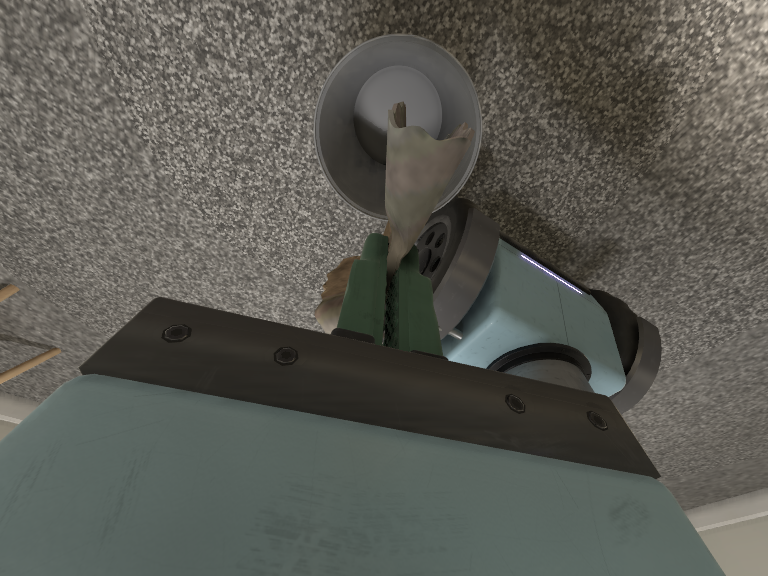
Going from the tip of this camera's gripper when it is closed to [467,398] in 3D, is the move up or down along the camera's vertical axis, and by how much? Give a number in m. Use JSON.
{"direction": "down", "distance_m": 0.041}

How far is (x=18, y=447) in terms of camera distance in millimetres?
37

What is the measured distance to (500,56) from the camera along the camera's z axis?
0.570m

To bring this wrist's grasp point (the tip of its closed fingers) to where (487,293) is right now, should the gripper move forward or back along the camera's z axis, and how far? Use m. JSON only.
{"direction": "forward", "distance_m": 0.366}

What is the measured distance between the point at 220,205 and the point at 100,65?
33.2 cm

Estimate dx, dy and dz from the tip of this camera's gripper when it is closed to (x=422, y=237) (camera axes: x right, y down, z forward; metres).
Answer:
(0.093, -0.108, 0.577)

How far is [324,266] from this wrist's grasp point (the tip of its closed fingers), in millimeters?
741

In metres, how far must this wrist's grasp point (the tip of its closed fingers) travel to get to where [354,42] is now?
0.620

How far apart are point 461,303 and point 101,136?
896mm

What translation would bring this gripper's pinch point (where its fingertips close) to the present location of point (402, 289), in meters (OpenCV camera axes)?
(0.005, 0.018, -0.040)

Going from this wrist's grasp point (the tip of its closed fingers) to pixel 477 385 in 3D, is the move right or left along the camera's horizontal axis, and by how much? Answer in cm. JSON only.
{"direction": "right", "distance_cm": 1.9}

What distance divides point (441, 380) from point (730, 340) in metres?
1.464

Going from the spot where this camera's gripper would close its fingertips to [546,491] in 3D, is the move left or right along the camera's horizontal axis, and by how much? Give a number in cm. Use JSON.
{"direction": "right", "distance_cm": 2.6}

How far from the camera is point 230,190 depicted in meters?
0.747

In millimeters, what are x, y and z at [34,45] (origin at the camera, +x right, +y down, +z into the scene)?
(-703, -488, 590)

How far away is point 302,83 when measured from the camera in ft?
1.998

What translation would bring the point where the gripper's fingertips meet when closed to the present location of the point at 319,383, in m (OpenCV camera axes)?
(-0.015, 0.036, -0.096)

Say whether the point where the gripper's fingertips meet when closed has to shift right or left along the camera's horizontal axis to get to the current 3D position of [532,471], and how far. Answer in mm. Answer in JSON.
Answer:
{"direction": "right", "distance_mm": 24}

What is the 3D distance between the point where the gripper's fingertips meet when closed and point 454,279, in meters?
0.343

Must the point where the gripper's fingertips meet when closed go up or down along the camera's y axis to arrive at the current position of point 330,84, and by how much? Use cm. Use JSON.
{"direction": "up", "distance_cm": 25.4}
